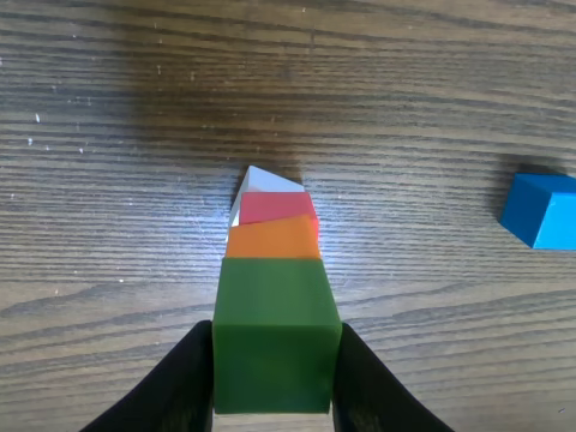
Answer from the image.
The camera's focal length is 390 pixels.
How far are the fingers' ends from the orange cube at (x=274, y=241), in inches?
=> 1.0 inches, roughly.
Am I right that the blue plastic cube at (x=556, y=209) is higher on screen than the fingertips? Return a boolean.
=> True.
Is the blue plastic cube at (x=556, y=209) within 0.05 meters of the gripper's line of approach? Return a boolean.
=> false
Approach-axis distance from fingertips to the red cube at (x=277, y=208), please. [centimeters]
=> Close to 4.5 centimeters.
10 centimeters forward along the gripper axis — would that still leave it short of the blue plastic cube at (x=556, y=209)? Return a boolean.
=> false
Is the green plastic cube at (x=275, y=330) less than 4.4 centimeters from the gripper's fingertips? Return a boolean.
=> true
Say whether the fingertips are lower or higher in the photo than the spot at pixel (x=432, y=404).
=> The fingertips are higher in the photo.
